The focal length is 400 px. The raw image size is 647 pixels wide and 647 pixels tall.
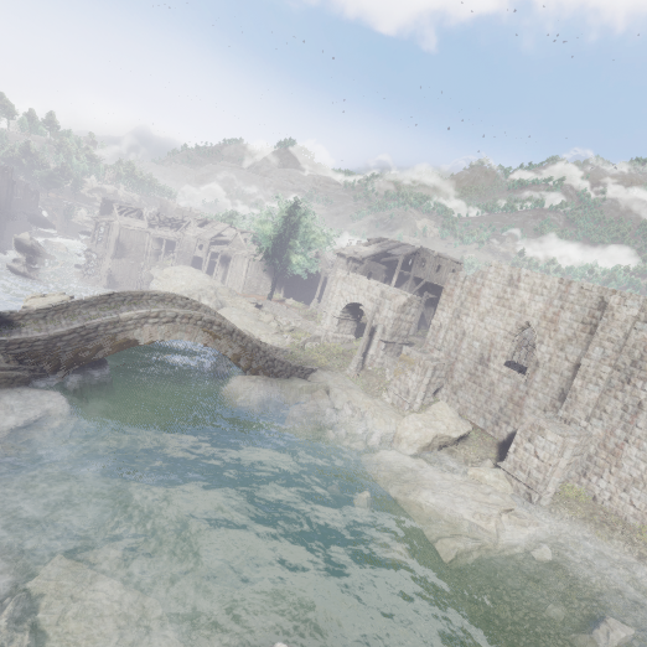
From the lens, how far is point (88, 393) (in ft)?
63.1

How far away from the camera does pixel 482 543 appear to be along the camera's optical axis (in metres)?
14.9

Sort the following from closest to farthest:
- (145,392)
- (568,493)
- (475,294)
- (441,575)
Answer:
(441,575) < (568,493) < (145,392) < (475,294)

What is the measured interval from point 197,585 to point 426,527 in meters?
9.05

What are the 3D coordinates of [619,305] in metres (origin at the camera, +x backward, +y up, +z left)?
(-18.47, 0.84, -14.17)

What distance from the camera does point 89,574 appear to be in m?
10.4

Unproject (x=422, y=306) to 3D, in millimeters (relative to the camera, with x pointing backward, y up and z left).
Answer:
(-41602, 1712, -10485)

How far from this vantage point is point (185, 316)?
2150cm

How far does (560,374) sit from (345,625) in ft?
53.2

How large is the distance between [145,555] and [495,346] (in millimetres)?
20374

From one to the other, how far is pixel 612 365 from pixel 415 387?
34.0ft

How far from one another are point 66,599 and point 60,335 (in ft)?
39.5

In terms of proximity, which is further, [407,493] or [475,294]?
[475,294]

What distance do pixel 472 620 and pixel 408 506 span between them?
17.0 feet

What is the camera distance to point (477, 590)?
1313 centimetres

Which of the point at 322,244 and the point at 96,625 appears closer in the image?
the point at 96,625

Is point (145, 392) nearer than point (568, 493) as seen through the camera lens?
No

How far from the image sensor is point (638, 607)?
13181 mm

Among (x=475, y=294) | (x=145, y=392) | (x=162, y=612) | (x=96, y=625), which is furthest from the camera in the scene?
(x=475, y=294)

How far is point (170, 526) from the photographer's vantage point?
43.9 feet

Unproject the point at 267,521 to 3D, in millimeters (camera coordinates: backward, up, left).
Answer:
(-14708, -7451, 2094)

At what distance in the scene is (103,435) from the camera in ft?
56.2

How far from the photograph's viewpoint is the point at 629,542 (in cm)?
1608
